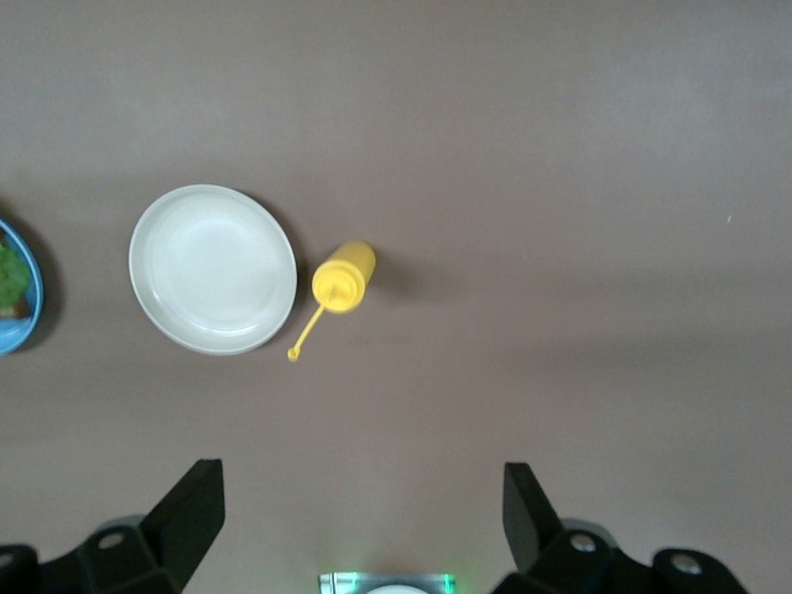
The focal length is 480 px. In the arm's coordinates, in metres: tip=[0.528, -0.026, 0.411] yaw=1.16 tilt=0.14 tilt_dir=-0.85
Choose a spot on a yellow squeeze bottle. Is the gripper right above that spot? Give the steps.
Yellow squeeze bottle: at (342, 277)
Spot straight below the gripper: (406, 266)
Error right in the picture ≈ -0.052 m
Error up in the picture ≈ 0.014 m, ignoring height (the point only appears below the landing spot because of the viewpoint)
Picture right, in the arm's axes = (cos(yaw), sin(yaw)) = (cos(1.16), sin(1.16)) = (0.399, 0.917)
Picture up, in the arm's axes = (-sin(yaw), cos(yaw)) = (-0.917, 0.399)
Move = error right * picture right + error up * picture up = -0.052 * (0.399, 0.917) + 0.014 * (-0.917, 0.399) = (-0.034, -0.042) m
New position = tip + move = (0.528, -0.026) + (-0.034, -0.042) = (0.494, -0.068) m
Length of the move = sqrt((-0.034)^2 + (-0.042)^2) = 0.054 m
Lined up (within 0.02 m)? 0.054 >= 0.02, so no
